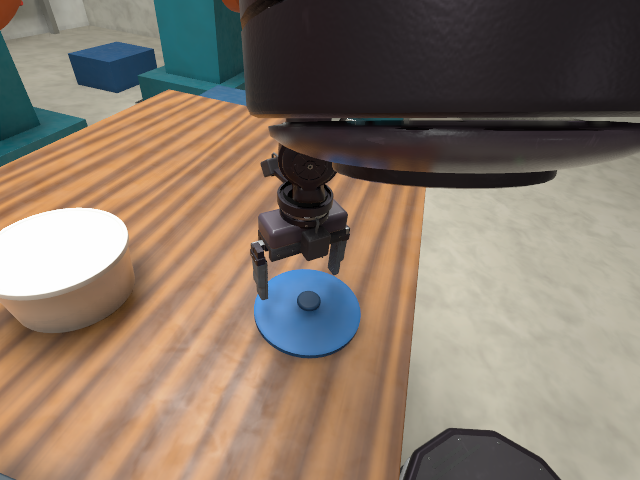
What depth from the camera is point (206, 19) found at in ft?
8.823

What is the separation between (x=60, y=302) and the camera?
0.429 m

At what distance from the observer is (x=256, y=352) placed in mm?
476

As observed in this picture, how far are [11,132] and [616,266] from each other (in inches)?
143.04

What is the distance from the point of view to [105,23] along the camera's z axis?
5.193m

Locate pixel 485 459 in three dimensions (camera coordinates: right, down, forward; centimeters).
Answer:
(46.3, 61.4, 97.0)

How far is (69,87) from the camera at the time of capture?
3.355 metres

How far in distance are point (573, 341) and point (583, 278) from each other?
543 mm

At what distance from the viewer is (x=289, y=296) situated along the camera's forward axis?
0.542 metres

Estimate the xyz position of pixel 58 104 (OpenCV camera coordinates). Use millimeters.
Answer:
(-2293, -1188, 3039)

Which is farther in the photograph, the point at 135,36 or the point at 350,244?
the point at 135,36

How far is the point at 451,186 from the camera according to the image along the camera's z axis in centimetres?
6.6

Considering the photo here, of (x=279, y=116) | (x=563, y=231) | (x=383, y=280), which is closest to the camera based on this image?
(x=279, y=116)

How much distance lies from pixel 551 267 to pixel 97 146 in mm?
2290

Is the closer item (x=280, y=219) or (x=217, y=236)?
(x=280, y=219)

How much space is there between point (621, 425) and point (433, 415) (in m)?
0.756

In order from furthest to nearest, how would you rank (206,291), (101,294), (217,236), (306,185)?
(217,236), (206,291), (101,294), (306,185)

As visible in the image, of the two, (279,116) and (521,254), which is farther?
(521,254)

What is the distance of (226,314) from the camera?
0.518 meters

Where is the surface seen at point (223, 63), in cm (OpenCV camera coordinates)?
(-82.1, -150.2, 294.9)

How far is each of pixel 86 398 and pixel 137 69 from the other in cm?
399.4

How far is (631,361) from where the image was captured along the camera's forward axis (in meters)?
1.594

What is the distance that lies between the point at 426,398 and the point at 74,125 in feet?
8.158
